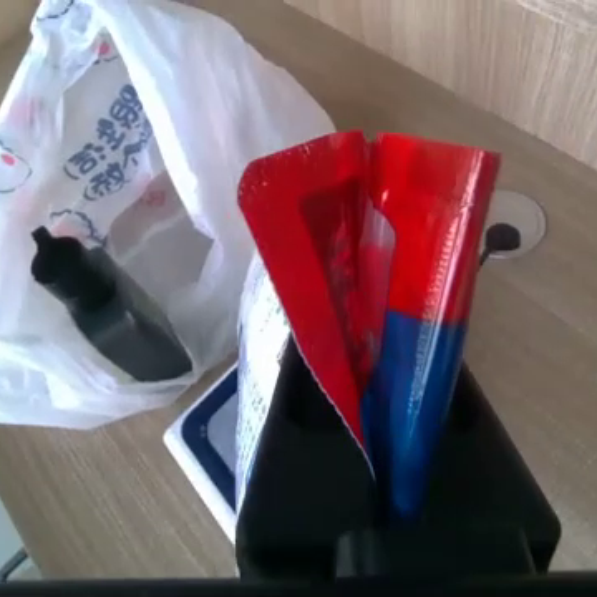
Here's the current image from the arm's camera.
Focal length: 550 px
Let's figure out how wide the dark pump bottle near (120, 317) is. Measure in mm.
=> Maybe 42 mm.
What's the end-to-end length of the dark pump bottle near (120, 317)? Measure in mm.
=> I make the dark pump bottle near (120, 317) about 126 mm.
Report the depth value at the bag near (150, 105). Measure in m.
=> Close to 0.35 m.
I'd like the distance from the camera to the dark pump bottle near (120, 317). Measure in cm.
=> About 31 cm.
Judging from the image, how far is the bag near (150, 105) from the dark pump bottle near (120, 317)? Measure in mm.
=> roughly 142 mm
